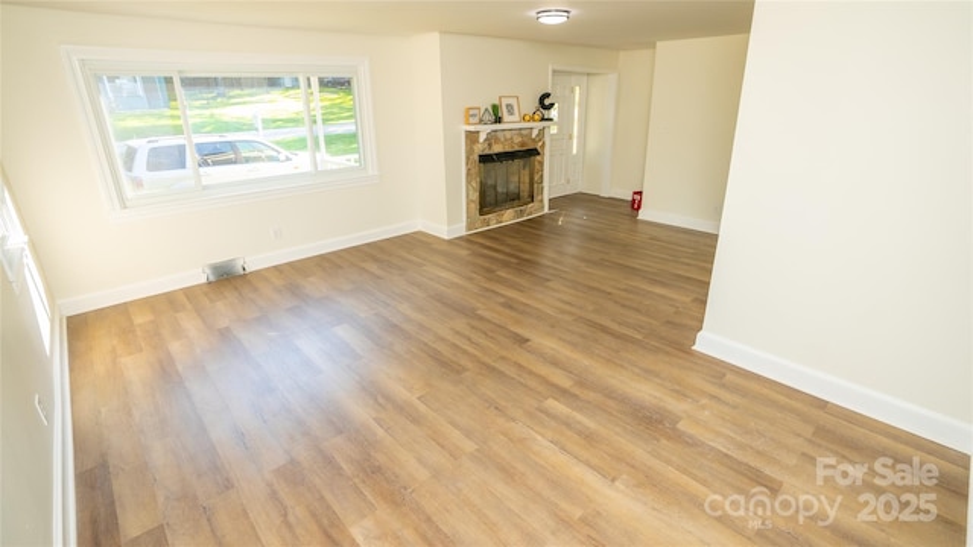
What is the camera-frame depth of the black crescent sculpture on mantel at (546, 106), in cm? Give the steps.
Opposite edges: (548, 91), (544, 120)
Real size across the view ≈ 38.1 cm
Size in the image = sqrt((548 - 544)^2 + (120 - 91)^2) = 29 px
Focal length ≈ 460 px
Distance = focal length * real size / size in the image = 460 * 38.1 / 29 = 604.3 cm
